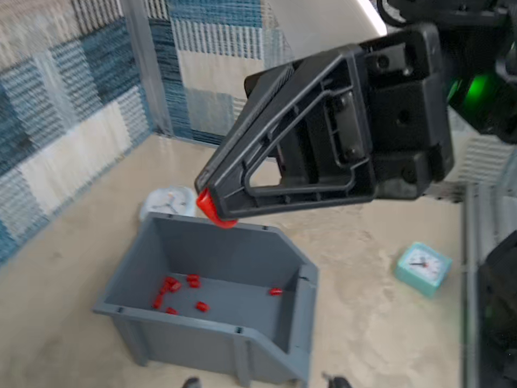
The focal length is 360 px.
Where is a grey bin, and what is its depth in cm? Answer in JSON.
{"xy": [217, 334], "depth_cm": 38.3}
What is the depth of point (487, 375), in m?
0.44
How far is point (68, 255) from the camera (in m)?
0.62
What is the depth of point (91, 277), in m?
0.59
